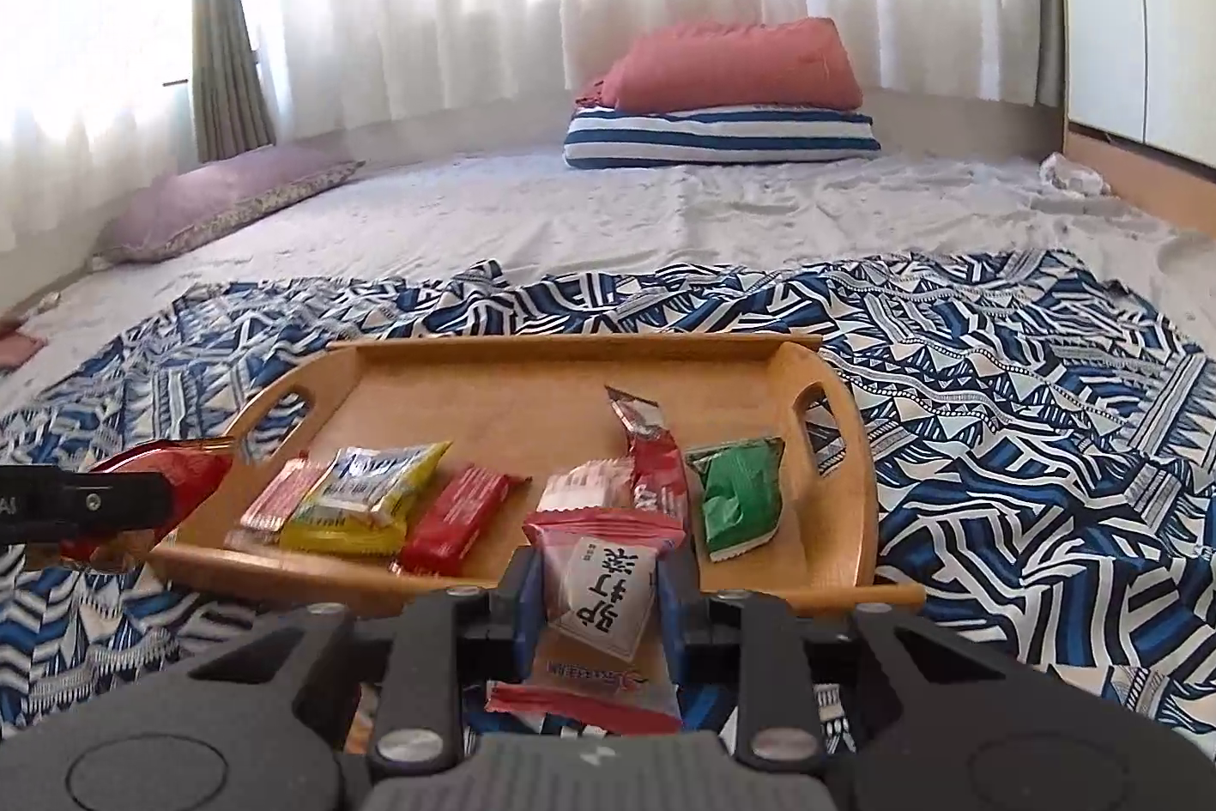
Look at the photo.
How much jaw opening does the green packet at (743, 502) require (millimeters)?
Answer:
37 millimeters
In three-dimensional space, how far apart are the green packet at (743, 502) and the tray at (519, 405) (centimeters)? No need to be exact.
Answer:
18 centimeters
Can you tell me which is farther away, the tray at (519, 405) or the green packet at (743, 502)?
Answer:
the tray
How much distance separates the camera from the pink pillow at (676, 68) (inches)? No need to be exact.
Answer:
46 inches
